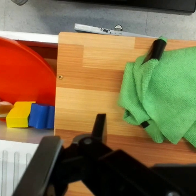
Of the red oval dish at (3, 73) and the point at (114, 115), the one nearer the lens is the point at (114, 115).
In camera coordinates, the point at (184, 179) has a depth of 3.2 inches.
In camera coordinates, the point at (192, 62) has a depth of 9.2 inches.
